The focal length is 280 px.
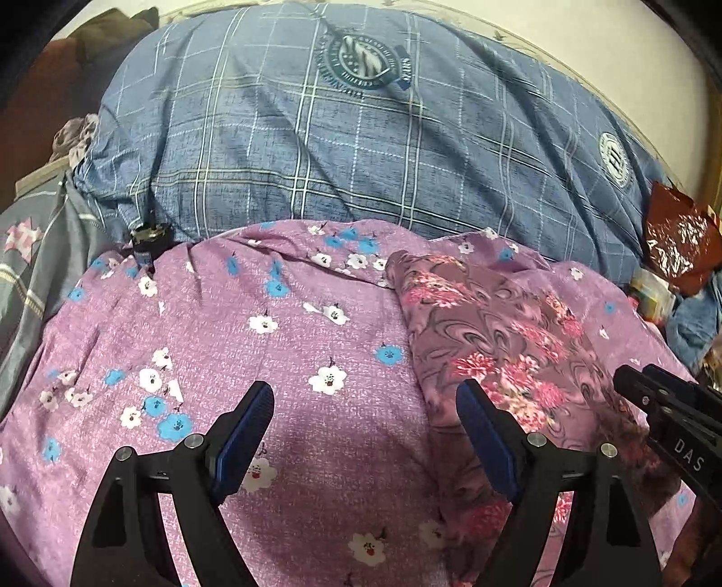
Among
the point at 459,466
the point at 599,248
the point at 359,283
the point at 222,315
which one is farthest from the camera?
the point at 599,248

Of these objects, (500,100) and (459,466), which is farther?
(500,100)

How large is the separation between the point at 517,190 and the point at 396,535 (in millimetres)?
439

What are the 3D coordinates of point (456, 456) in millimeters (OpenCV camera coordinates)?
(51, 81, 130)

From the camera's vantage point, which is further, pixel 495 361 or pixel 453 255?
pixel 453 255

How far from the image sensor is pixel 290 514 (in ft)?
0.36

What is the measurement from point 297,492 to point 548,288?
374 mm

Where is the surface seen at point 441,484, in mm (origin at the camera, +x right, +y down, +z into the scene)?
(44, 100, 130)

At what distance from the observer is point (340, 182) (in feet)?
1.07

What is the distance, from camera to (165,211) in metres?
0.31

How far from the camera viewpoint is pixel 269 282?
0.821 ft

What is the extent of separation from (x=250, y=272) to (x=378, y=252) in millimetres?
146

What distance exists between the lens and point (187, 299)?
22.1 centimetres

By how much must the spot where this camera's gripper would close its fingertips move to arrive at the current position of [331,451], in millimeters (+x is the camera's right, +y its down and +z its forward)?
(-18, 48, 15)

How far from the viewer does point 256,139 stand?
29.9 centimetres

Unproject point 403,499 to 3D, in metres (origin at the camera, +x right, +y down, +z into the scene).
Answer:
(0.022, 0.108, 0.128)

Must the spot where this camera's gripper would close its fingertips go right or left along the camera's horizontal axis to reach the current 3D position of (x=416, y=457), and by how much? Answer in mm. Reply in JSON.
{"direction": "right", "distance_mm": 32}

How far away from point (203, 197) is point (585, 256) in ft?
2.08

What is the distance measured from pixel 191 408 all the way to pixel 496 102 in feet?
1.68

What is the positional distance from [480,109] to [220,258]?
0.41 m

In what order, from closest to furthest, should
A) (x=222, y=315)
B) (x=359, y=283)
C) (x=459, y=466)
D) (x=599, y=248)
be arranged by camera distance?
(x=459, y=466) → (x=222, y=315) → (x=359, y=283) → (x=599, y=248)

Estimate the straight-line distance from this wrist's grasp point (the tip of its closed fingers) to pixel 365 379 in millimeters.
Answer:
60

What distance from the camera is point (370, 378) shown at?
0.624 feet

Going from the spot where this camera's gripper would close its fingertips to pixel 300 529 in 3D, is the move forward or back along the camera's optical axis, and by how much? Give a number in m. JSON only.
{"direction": "back", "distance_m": 0.026}

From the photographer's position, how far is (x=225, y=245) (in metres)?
0.31

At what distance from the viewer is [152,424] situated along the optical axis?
0.13 metres
